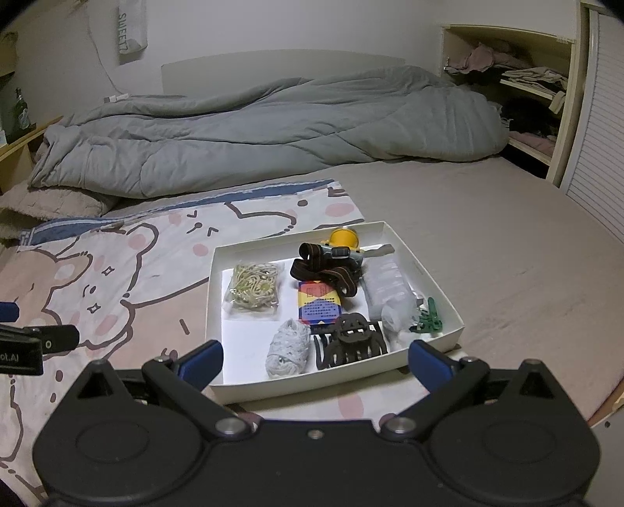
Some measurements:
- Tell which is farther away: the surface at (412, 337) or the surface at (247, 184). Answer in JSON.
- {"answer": "surface at (247, 184)"}
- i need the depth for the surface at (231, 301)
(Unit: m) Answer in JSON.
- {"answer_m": 0.452}
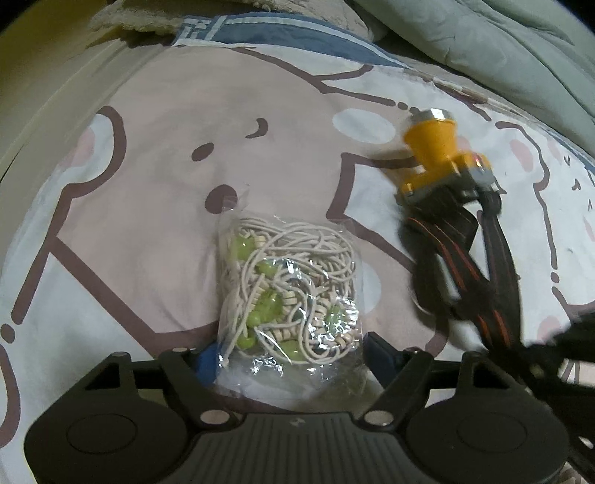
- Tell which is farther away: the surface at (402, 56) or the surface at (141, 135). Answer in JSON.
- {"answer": "surface at (402, 56)"}
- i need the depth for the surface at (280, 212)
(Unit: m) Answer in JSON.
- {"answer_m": 0.193}
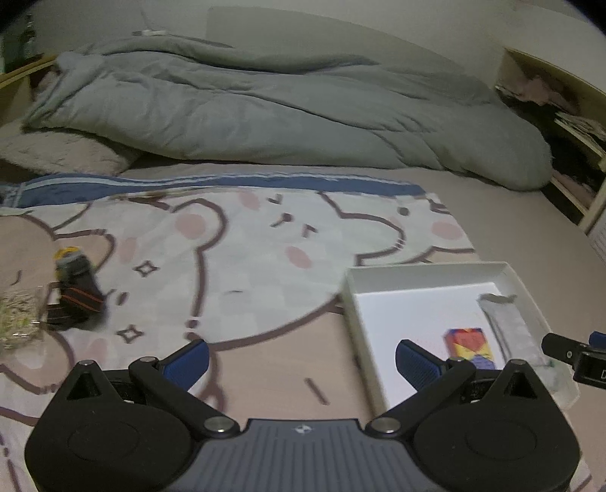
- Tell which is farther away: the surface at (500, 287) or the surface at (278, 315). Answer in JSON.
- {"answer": "surface at (500, 287)"}
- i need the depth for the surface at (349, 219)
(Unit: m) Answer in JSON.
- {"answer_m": 0.480}
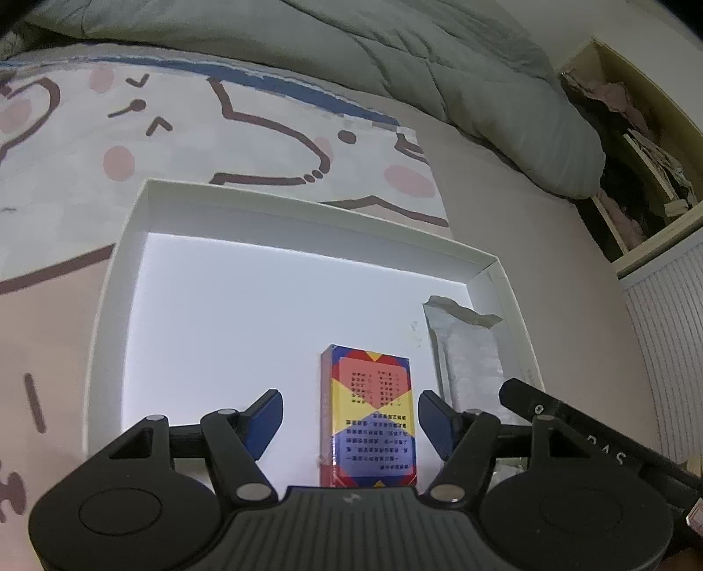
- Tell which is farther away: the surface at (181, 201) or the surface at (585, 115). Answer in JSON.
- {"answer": "surface at (585, 115)"}
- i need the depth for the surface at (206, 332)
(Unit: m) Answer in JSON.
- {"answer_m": 0.193}
